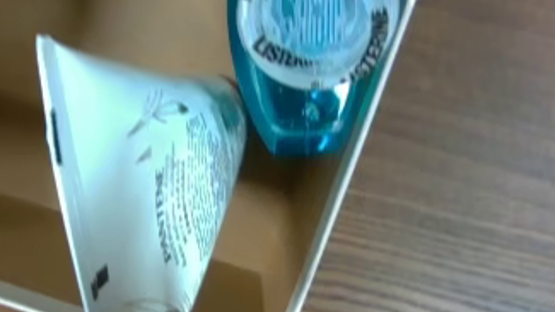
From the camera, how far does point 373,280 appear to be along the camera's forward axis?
1.024ft

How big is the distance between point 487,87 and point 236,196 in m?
0.137

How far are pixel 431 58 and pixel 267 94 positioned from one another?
158mm

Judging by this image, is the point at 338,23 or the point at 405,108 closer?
the point at 338,23

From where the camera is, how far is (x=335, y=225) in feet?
1.000

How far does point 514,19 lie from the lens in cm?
28.7

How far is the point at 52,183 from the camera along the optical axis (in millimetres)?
290

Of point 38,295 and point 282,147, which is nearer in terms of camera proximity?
point 282,147

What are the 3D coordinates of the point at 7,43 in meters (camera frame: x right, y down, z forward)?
(-0.142, -0.060, 0.276)

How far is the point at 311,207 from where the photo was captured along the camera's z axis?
0.229m

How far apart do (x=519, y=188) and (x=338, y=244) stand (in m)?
0.096

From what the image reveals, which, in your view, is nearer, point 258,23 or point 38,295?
point 258,23

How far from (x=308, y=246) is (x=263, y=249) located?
9.5 centimetres

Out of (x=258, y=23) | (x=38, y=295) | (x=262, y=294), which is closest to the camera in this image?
(x=258, y=23)

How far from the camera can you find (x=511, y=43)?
0.290 metres

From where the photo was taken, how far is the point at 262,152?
0.959 ft

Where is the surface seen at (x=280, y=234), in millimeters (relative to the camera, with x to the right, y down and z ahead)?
(1, 42, 296)

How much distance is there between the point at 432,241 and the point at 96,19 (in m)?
0.212

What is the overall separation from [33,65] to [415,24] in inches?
7.72

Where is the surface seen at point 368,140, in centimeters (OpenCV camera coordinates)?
(4.5, -0.8, 29.6)

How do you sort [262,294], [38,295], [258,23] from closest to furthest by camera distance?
[258,23]
[38,295]
[262,294]

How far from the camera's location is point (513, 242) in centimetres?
31.1

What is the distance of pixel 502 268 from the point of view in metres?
0.313
